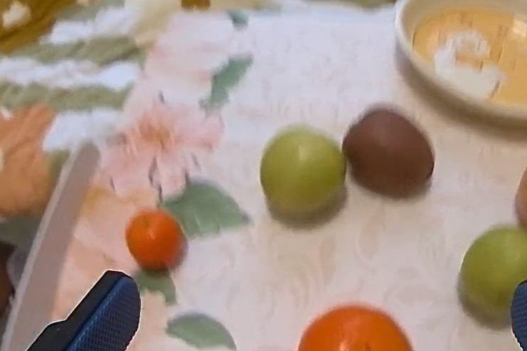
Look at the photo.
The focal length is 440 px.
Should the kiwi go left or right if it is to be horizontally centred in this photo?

Left.

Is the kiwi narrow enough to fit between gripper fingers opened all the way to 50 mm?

No.

